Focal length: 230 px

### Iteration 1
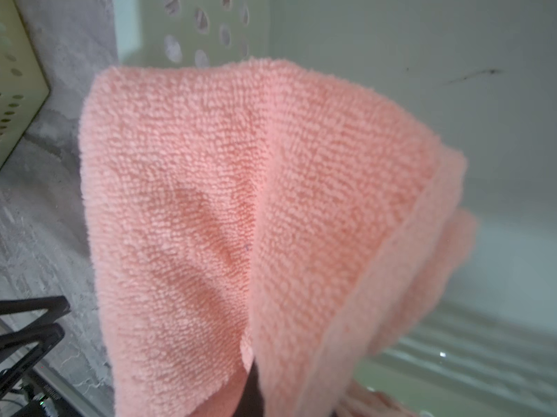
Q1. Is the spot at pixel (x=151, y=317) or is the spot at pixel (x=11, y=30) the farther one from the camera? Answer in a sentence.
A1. Of the two, the spot at pixel (x=151, y=317) and the spot at pixel (x=11, y=30), the farther is the spot at pixel (x=11, y=30).

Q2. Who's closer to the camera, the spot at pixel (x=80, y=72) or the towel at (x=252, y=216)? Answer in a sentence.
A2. Out of the spot at pixel (x=80, y=72) and the towel at (x=252, y=216), closest to the camera is the towel at (x=252, y=216).

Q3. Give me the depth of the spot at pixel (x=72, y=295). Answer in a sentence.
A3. The range from the camera to the spot at pixel (x=72, y=295) is 324 millimetres.


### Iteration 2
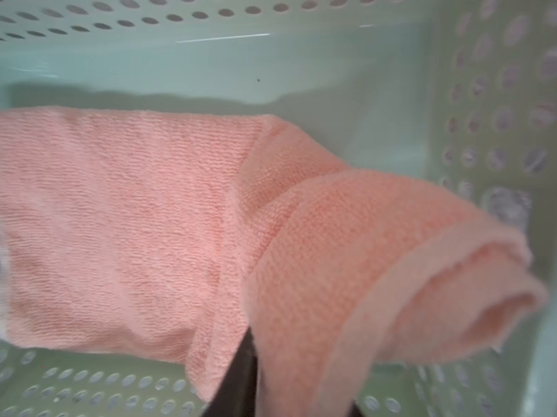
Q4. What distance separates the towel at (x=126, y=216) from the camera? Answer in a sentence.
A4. Measured from the camera, the towel at (x=126, y=216) is 153 millimetres away.

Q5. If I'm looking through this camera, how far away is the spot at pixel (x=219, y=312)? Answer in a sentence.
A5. The depth at the spot at pixel (x=219, y=312) is 144 millimetres.


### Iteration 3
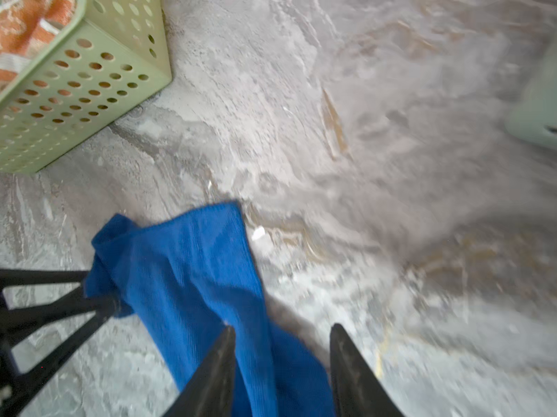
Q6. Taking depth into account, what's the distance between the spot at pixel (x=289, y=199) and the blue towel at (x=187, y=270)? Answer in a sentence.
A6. From the spot at pixel (x=289, y=199) to the blue towel at (x=187, y=270) it is 106 millimetres.

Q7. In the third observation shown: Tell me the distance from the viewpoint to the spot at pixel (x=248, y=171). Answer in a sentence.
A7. The camera is separated from the spot at pixel (x=248, y=171) by 191 millimetres.

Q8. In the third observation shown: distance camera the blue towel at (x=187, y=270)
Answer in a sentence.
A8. The photo places the blue towel at (x=187, y=270) at a depth of 203 millimetres.


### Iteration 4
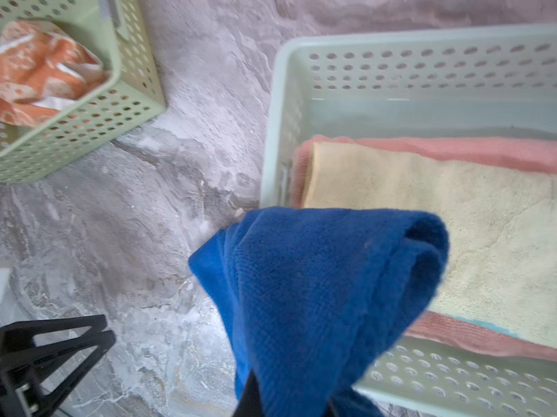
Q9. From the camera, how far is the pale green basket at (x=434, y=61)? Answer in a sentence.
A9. The depth of the pale green basket at (x=434, y=61) is 187 millimetres.

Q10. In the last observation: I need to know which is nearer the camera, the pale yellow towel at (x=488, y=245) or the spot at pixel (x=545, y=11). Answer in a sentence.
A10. Of the pale yellow towel at (x=488, y=245) and the spot at pixel (x=545, y=11), the one in front from the camera's view is the pale yellow towel at (x=488, y=245).


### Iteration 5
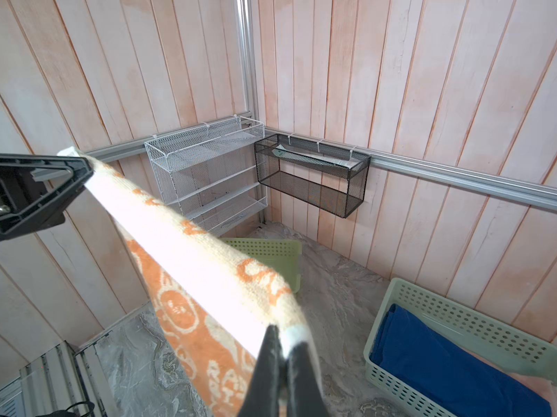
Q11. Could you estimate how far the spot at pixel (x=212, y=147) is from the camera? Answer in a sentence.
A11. In camera coordinates, the spot at pixel (x=212, y=147) has a depth of 669 millimetres.

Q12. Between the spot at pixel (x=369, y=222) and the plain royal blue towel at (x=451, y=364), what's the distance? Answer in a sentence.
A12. Going straight from the spot at pixel (x=369, y=222) to the plain royal blue towel at (x=451, y=364) covers 371 millimetres.

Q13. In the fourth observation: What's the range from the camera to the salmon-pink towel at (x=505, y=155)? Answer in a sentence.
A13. Looking through the camera, the salmon-pink towel at (x=505, y=155) is about 194 millimetres away.

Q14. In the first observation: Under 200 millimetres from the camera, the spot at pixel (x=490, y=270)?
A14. yes

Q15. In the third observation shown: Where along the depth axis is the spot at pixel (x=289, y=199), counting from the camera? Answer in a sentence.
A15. The depth of the spot at pixel (x=289, y=199) is 175 millimetres.

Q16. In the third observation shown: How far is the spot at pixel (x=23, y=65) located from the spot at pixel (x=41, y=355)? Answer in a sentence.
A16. The distance from the spot at pixel (x=23, y=65) to the spot at pixel (x=41, y=355) is 307 millimetres.

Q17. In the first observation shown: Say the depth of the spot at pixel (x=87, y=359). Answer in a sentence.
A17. The distance between the camera and the spot at pixel (x=87, y=359) comes out to 343 millimetres.

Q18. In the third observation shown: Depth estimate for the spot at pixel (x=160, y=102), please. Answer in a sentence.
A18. The depth of the spot at pixel (x=160, y=102) is 235 millimetres.

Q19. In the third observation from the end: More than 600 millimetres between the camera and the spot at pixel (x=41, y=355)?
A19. no

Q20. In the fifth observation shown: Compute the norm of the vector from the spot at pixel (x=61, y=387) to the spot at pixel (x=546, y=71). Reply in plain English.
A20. Straight-line distance, the spot at pixel (x=61, y=387) to the spot at pixel (x=546, y=71): 1147 millimetres.

